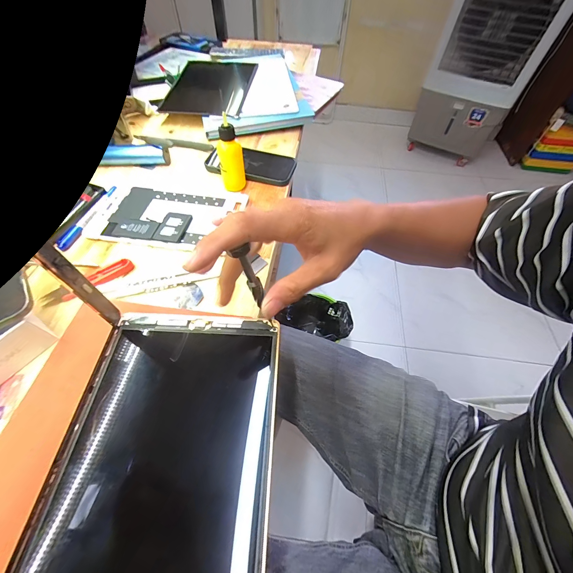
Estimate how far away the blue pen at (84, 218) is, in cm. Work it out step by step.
Edges: (116, 186), (58, 249)
Actual span parallel to the image plane ≈ 11.8 cm
Span in the image = √((116 − 58)² + (249 − 186)²) = 86 px
Focal length ≈ 270 px
Depth = focal length × actual span ÷ span in the image = 270 × 11.8 ÷ 86 = 37.0 cm
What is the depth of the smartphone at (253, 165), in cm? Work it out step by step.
Edges: (208, 156), (293, 174)
Actual span parallel to the image plane ≈ 14.5 cm
Span in the image = √((293 − 208)² + (174 − 156)²) = 87 px
Depth = focal length × actual span ÷ span in the image = 270 × 14.5 ÷ 87 = 45.0 cm
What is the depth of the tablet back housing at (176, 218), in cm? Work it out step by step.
Edges: (101, 198), (243, 208)
Actual span parallel to the image plane ≈ 20.4 cm
Span in the image = √((243 − 101)² + (208 − 198)²) = 142 px
Depth = focal length × actual span ÷ span in the image = 270 × 20.4 ÷ 142 = 38.8 cm
